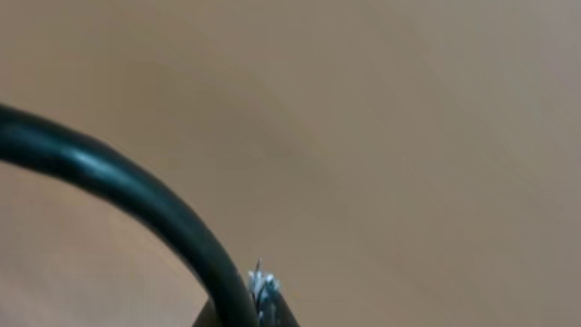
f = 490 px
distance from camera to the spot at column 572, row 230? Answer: About 42.4 centimetres from the camera.
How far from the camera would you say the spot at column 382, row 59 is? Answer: Depth: 39.0 centimetres.
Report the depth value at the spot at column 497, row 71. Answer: 36.5 centimetres from the camera.
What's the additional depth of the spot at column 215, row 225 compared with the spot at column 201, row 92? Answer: 11.2 centimetres behind.
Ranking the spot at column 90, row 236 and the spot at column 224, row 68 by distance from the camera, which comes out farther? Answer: The spot at column 90, row 236 is further.
